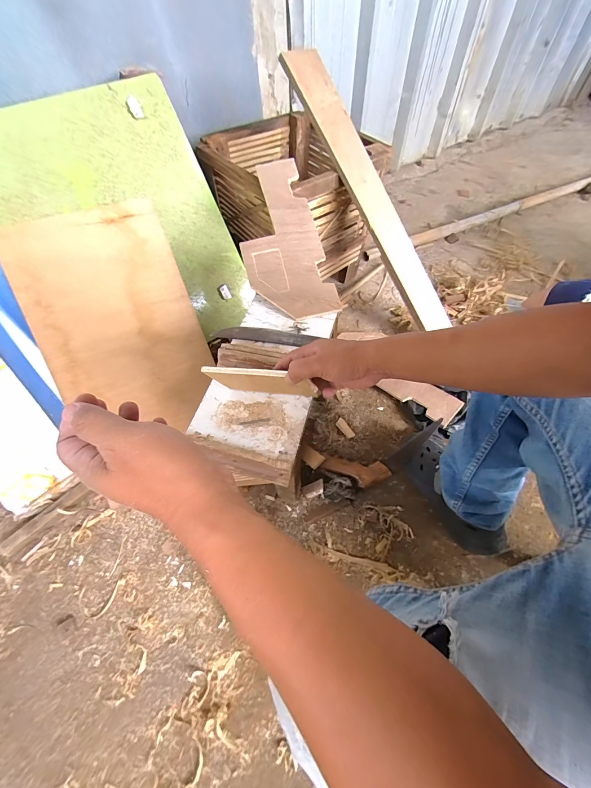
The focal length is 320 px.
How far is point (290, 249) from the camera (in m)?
0.64
